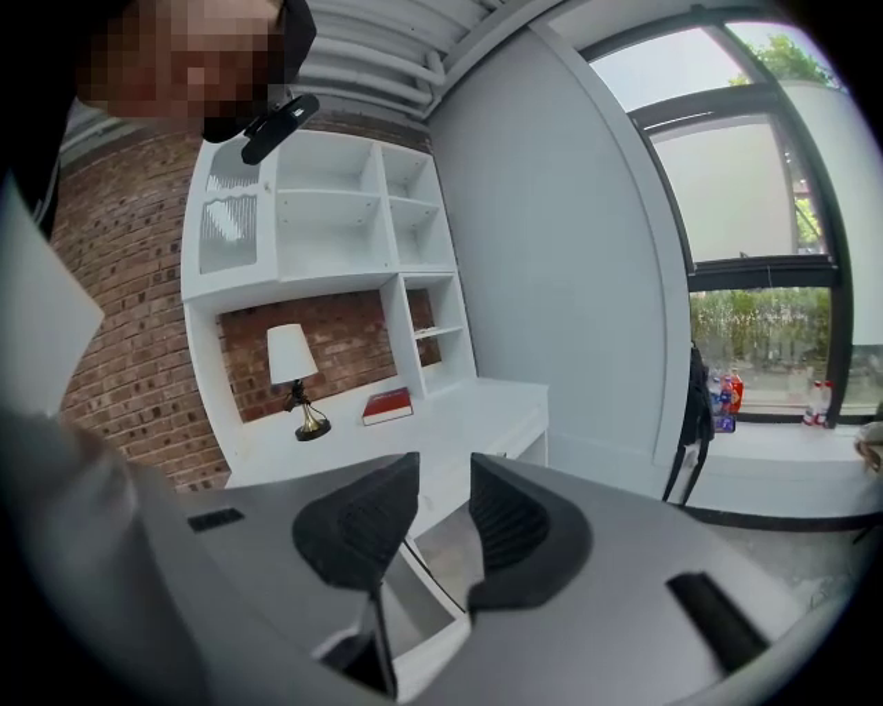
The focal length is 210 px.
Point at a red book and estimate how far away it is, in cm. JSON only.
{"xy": [388, 406], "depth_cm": 72.5}
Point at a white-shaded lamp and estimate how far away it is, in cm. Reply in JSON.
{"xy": [293, 364], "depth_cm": 57.0}
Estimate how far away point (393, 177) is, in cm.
91.1
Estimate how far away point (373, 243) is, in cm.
82.6
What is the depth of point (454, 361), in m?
1.064
